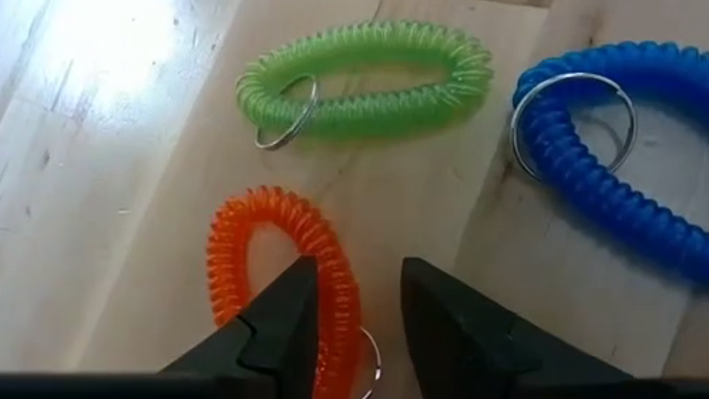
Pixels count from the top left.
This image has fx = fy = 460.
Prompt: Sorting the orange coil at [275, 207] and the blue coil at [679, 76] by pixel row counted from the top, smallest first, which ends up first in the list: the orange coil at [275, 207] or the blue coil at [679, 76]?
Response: the blue coil

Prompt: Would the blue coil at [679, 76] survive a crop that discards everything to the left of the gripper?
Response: yes

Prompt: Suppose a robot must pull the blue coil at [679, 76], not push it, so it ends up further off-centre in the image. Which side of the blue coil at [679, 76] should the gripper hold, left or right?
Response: right

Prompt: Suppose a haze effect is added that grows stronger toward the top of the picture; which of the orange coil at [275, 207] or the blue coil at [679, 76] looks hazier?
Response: the blue coil

